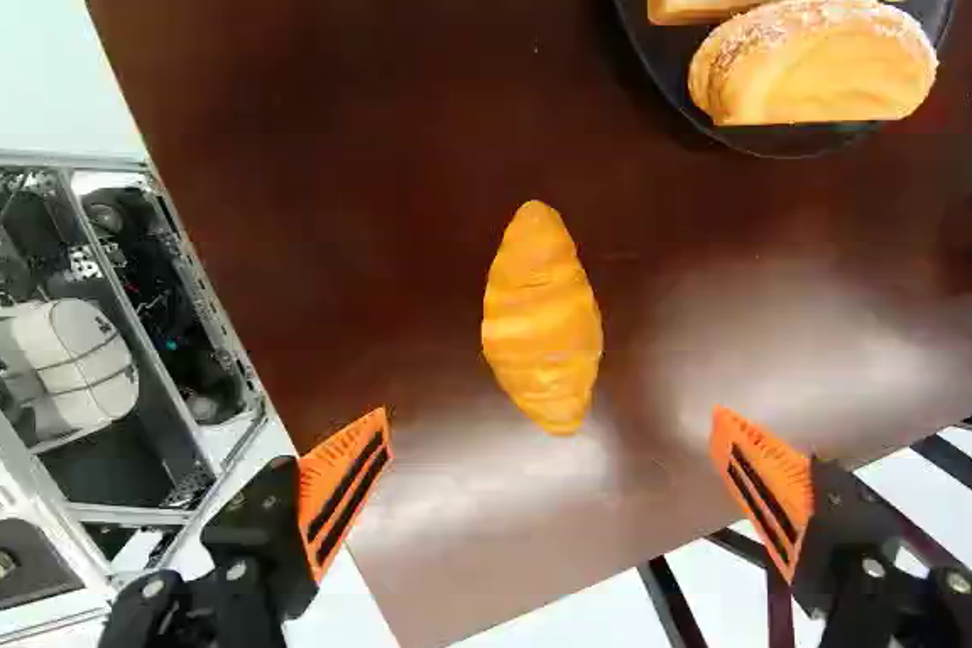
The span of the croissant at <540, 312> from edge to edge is 6 centimeters.
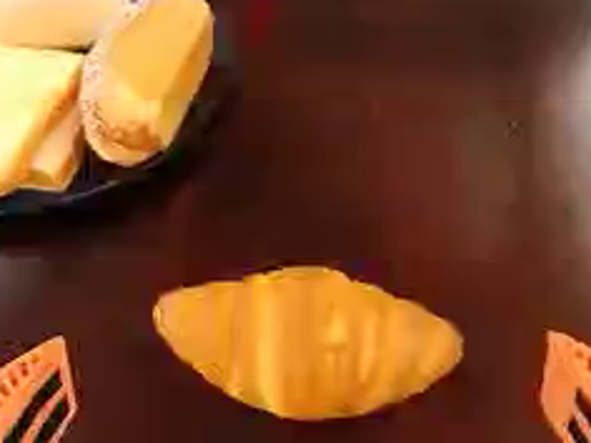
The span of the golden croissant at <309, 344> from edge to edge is 6 centimeters.
